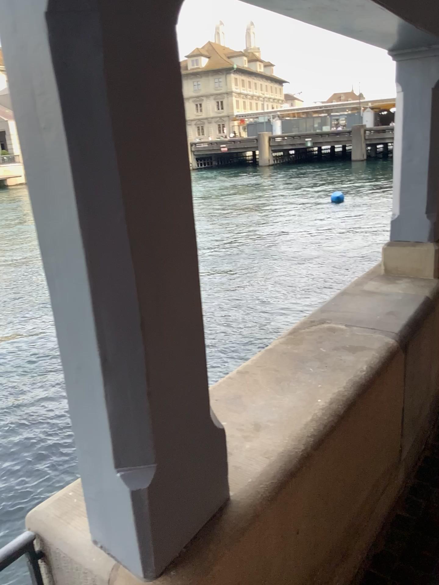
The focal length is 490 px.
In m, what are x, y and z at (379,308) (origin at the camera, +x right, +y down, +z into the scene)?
(0.71, 0.10, 2.14)

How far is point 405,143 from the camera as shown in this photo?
2.45m

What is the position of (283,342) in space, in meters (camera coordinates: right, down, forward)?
(0.25, 0.22, 1.85)

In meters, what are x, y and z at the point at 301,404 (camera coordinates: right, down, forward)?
(0.25, 0.35, 1.44)

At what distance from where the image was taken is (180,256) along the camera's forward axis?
0.85 metres

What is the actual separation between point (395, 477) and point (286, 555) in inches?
39.1

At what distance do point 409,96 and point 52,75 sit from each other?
7.03 ft

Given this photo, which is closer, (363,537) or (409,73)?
(363,537)

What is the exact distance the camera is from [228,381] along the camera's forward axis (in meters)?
1.61

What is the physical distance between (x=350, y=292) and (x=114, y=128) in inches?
72.2

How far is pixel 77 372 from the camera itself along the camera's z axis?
0.87 m

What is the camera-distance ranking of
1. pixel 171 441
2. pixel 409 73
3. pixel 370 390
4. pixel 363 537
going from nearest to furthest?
pixel 171 441 < pixel 370 390 < pixel 363 537 < pixel 409 73

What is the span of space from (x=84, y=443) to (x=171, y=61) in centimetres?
70

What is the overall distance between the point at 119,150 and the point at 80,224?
12 centimetres

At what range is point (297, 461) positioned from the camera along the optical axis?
1.24 meters

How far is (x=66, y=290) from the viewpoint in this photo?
81cm

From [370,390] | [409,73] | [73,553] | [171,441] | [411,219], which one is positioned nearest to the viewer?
[171,441]

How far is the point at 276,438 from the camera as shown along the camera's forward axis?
1.29m

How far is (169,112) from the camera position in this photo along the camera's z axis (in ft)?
2.54

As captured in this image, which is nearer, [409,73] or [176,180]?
[176,180]

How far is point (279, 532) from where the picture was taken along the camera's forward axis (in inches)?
46.9

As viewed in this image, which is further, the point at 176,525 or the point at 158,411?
the point at 176,525

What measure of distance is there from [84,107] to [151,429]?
21.0 inches
